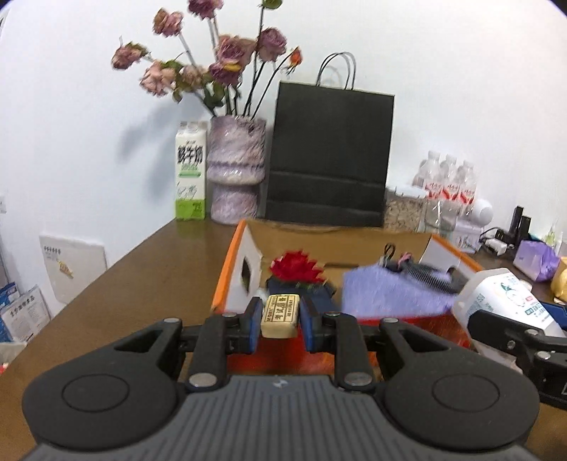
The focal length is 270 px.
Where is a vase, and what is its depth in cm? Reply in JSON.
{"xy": [235, 160], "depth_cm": 53.2}
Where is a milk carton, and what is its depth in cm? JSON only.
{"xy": [191, 136], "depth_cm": 54.8}
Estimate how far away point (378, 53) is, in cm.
52.9
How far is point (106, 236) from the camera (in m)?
0.760
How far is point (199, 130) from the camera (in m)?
0.556
